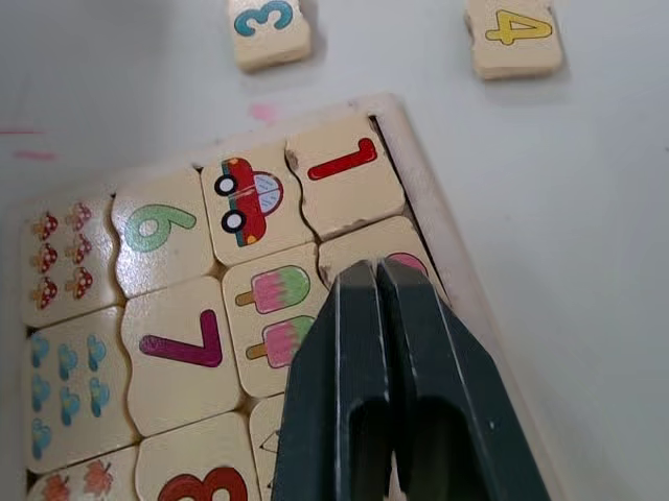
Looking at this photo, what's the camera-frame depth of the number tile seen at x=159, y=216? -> Around 0.120 m
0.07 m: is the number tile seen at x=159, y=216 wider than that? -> Nope
